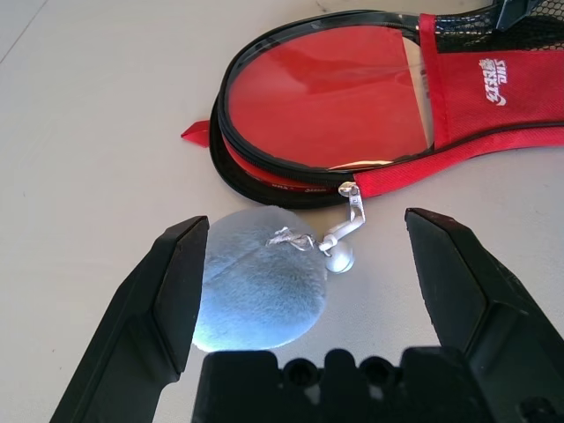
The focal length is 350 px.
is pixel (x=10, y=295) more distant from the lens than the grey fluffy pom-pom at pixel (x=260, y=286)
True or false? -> true
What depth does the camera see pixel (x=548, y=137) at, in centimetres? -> 22.1
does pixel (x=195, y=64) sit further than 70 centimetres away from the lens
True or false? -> false
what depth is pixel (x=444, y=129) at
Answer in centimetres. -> 23.4
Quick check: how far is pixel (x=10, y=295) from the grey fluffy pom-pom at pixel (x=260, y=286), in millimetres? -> 199
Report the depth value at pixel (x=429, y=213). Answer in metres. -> 0.115
